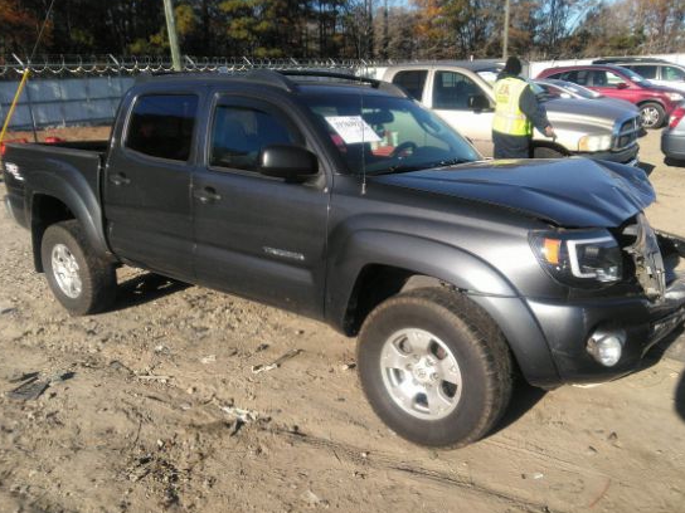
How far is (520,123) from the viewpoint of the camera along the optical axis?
6982 mm

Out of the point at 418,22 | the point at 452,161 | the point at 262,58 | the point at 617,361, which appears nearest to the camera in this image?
the point at 617,361

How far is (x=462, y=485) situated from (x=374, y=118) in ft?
7.33

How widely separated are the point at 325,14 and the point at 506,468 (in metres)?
46.5

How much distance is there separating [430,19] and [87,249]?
5859 centimetres

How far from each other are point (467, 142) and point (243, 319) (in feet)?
7.19

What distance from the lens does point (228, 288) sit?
3.89m

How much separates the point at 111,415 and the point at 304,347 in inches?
54.3

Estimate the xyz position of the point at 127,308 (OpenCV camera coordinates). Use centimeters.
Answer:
(-182, 44, 514)

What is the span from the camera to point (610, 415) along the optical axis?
3.36m

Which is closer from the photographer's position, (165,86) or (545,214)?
(545,214)

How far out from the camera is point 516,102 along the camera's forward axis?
22.6 feet

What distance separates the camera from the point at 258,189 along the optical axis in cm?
354

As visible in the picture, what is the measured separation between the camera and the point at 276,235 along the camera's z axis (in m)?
3.49

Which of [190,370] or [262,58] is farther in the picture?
[262,58]

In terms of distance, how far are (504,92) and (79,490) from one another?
239 inches

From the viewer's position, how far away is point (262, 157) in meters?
3.17

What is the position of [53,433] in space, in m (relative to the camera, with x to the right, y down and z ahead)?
(-1.59, 0.97, 3.33)

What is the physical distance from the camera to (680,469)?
9.45ft

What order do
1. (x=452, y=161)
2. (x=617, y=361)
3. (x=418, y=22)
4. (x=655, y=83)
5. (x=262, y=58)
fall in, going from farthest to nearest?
(x=418, y=22), (x=262, y=58), (x=655, y=83), (x=452, y=161), (x=617, y=361)

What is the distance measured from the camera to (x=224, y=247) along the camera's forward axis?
377 cm

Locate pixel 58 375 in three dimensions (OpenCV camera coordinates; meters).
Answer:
(-1.87, 0.78, 3.99)

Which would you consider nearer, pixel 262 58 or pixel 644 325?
pixel 644 325
